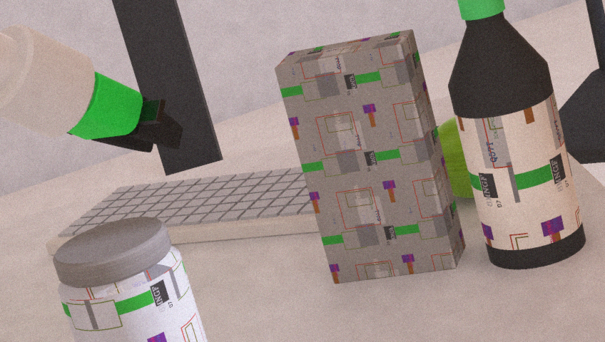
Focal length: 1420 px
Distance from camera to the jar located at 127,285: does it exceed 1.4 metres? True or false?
false
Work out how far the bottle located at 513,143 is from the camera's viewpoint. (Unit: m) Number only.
0.948
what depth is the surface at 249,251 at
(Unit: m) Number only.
1.157
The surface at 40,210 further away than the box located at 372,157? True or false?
true
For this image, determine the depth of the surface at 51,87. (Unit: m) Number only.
1.028
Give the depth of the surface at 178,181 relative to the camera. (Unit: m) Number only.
1.337
